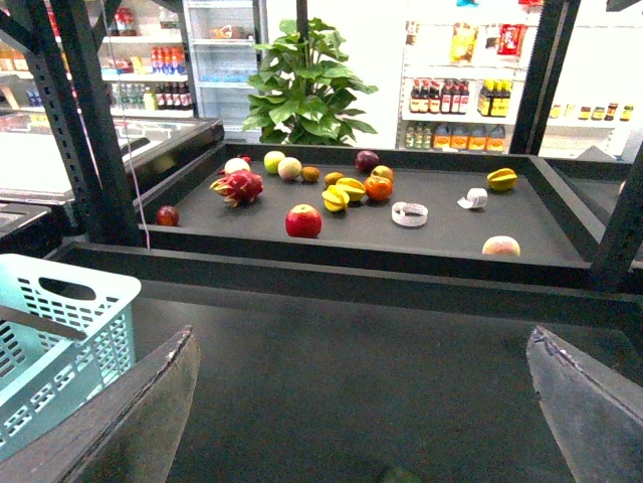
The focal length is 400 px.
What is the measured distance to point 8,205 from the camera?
35.87 inches

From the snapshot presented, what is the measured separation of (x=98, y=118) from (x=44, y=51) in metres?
0.137

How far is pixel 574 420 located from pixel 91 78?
0.917 meters

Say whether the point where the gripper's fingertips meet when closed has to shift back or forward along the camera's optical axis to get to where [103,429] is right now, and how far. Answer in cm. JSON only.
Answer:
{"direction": "back", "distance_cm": 3.5}

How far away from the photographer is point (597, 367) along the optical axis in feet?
0.266

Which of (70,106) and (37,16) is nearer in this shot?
(37,16)

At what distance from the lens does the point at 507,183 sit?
4.232 ft

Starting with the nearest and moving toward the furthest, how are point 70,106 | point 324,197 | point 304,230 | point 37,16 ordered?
point 37,16, point 70,106, point 304,230, point 324,197

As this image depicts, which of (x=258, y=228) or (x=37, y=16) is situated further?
(x=258, y=228)

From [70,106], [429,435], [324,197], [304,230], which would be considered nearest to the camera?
[429,435]

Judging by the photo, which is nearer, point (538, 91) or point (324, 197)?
point (324, 197)

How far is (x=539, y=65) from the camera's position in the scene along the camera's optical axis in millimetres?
1623

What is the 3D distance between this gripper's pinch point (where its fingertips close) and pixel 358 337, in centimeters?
64.9

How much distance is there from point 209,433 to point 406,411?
11.43 inches

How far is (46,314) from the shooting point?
0.641 m

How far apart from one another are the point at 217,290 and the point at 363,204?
1.822 ft

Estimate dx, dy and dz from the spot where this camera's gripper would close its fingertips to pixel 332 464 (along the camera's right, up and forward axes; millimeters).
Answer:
(6, -268, 429)

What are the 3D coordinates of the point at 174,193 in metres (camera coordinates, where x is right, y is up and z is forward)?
(-0.454, 0.162, 1.229)

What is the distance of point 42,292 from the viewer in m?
0.616

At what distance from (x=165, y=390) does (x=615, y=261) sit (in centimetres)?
87.8

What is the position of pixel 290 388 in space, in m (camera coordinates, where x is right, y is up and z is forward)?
(-0.049, -0.226, 0.634)

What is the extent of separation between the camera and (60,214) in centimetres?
90.8

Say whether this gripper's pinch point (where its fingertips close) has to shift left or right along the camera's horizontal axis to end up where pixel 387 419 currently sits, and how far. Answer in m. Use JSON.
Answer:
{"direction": "right", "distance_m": 0.089}

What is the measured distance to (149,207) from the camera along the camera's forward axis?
1098mm

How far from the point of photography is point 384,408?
1.982ft

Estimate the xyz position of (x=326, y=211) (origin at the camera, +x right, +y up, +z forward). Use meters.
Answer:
(0.012, 0.102, 1.189)

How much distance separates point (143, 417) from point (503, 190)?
1.405 metres
